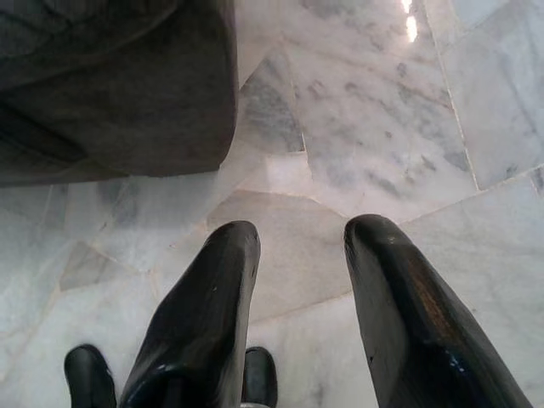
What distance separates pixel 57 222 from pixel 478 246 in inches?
33.08

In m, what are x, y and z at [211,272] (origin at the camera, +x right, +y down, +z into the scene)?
(-0.012, 0.014, 0.069)

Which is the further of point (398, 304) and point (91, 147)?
point (91, 147)

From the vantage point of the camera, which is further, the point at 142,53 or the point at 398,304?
the point at 142,53

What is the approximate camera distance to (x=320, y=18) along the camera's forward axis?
0.77 m

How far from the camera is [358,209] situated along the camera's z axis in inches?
27.21

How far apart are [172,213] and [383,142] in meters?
0.46

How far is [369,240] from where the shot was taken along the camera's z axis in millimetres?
85

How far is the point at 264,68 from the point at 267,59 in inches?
0.91

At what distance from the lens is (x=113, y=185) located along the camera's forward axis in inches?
27.43

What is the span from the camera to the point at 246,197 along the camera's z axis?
694mm

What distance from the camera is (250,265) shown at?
0.08 meters

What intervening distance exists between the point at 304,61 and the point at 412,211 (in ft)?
1.28

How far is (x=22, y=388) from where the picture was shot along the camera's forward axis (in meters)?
0.64

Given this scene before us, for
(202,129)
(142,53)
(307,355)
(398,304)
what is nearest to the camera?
(398,304)

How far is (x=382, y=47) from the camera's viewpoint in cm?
76.1

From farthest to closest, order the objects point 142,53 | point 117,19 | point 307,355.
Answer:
point 307,355 > point 142,53 > point 117,19

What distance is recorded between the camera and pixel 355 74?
74.6 centimetres

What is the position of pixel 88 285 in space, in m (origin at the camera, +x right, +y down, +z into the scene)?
(-0.356, 0.163, 0.665)

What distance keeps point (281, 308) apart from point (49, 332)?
0.44 m

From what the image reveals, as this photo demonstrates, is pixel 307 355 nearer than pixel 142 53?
No

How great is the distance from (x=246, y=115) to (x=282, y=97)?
0.09m

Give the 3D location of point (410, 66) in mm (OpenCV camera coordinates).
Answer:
(302, -293, 752)
